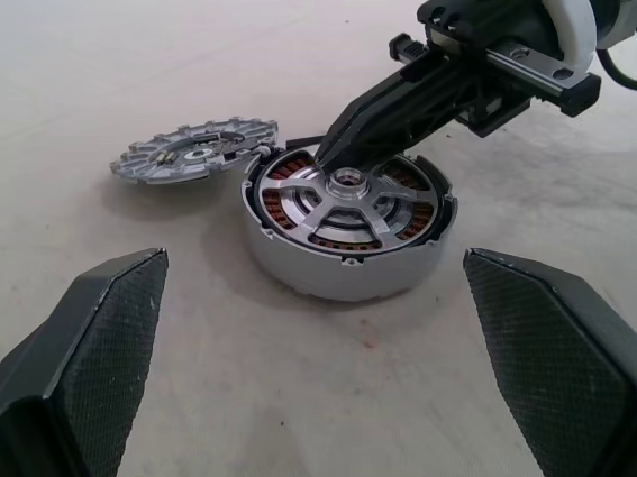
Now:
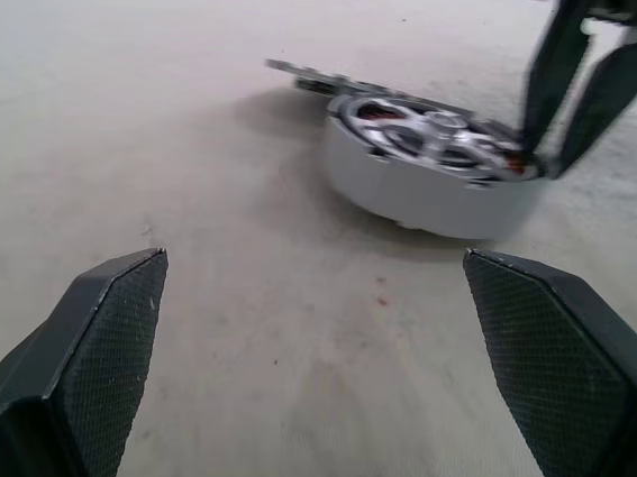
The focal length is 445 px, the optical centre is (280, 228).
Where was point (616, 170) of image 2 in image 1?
[556, 176]
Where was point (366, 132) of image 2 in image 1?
moved
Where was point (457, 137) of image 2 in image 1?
moved
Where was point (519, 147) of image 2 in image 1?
moved
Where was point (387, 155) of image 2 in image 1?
moved
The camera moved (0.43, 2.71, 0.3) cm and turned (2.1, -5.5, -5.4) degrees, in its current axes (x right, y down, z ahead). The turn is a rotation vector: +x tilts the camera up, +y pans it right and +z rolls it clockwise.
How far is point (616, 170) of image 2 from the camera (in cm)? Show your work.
Match in image 1: (556, 176)
Lens distortion: small
Corrected for the turn = (556, 176) rotated by (-2.1, 5.5, 5.4) degrees = (621, 219)
Shift in y = 219 - 170 = 49 px
Pixels from centre = 219 - 228 = -9 px
Depth = (focal length * move down - pixels from centre * move ahead) / shift = (445 * 2.71 - (-9) * 0.3) / 49 = (1205.95 - (-2.7)) / 49 = 1208.65 / 49 = 24.7 cm
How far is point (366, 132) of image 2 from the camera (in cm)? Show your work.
Match in image 1: it moved, so can't triangulate
Estimated depth ~ 18.9 cm
